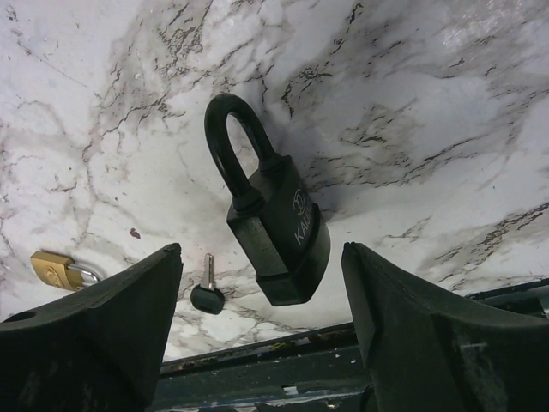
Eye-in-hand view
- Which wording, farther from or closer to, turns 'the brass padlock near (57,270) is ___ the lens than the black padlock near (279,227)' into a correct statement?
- farther from
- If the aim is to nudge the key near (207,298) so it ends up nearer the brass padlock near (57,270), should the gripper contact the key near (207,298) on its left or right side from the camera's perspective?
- right
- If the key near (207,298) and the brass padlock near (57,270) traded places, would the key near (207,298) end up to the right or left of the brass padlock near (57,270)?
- left
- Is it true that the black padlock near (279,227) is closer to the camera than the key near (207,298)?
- yes
